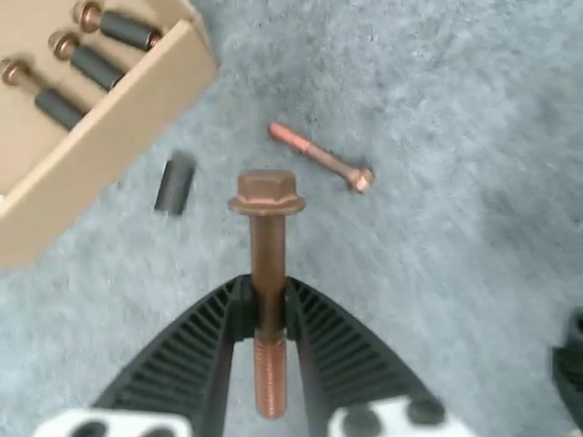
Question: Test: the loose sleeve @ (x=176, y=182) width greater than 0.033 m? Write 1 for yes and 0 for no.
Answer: 0

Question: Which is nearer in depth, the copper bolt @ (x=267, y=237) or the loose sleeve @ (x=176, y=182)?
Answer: the copper bolt

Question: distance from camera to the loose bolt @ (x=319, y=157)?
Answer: 25.9 cm

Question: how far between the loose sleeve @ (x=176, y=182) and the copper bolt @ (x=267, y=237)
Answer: 15.6 cm

